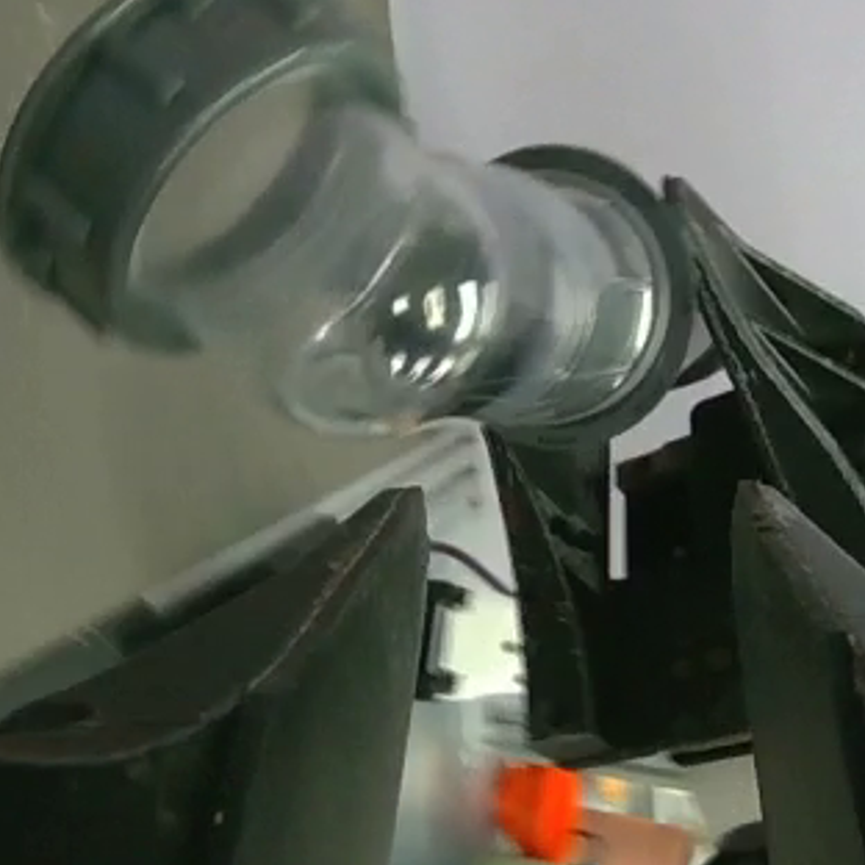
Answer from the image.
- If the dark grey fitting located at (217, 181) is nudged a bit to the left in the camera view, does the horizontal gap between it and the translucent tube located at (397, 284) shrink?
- no
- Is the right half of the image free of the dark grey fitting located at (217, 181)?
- yes
